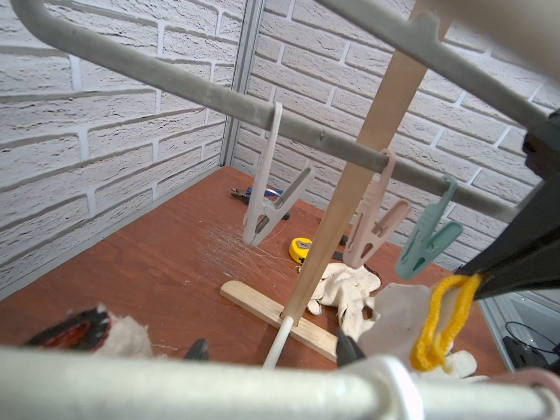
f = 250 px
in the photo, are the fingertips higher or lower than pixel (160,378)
higher
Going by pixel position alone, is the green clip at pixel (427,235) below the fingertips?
no
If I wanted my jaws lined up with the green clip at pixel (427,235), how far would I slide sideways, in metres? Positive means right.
+0.109
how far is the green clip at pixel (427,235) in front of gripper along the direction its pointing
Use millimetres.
90
